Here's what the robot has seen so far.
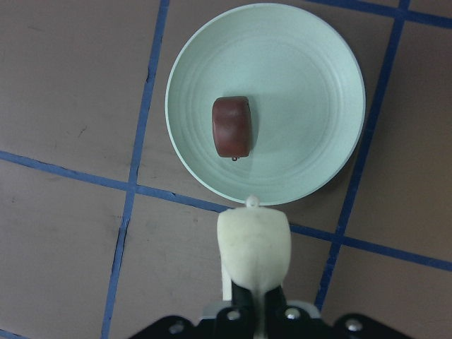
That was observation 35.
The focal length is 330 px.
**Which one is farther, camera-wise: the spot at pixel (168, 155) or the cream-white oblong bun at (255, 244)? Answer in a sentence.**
The spot at pixel (168, 155), it's more distant.

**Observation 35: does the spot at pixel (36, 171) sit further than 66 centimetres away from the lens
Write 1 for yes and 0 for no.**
0

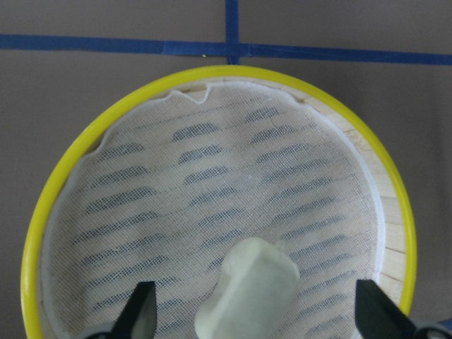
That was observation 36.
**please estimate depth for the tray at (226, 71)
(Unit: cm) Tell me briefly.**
Maybe 18.2 centimetres.

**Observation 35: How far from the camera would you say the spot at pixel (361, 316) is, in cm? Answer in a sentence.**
Its depth is about 10.8 centimetres.

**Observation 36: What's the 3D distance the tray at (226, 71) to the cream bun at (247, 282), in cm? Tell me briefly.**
Around 12.8 centimetres, point to point.

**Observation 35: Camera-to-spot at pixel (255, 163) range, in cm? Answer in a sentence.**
That's 35.5 centimetres.

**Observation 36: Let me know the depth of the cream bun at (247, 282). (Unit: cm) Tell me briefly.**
20.4 centimetres from the camera.

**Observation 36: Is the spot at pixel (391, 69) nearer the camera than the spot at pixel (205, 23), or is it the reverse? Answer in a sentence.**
The nearer one is the spot at pixel (205, 23).

